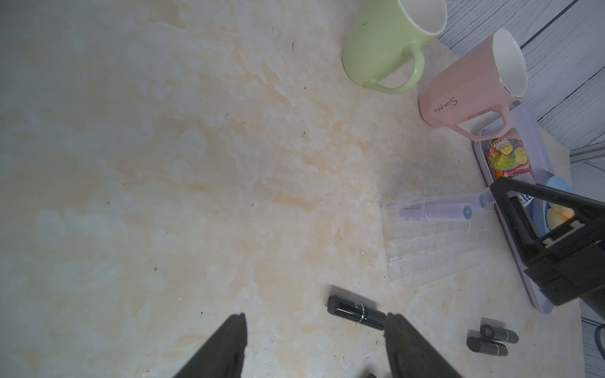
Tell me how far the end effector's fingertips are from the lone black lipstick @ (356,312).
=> Approximately 161 mm
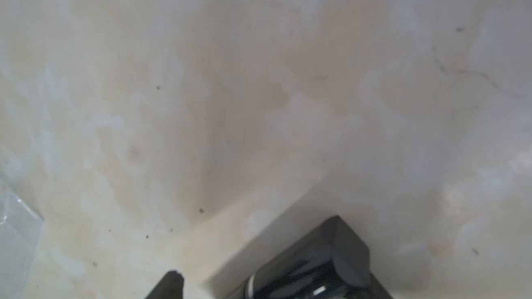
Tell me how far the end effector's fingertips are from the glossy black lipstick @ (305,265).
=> Approximately 20 mm
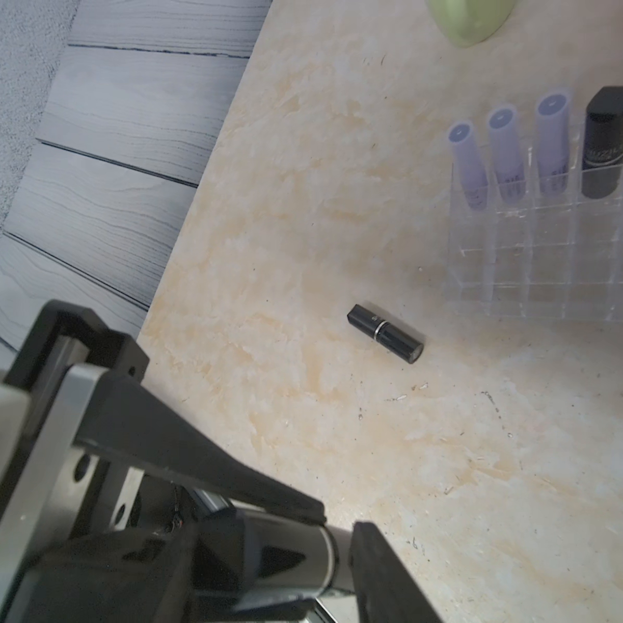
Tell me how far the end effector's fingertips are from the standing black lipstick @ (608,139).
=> Approximately 265 mm
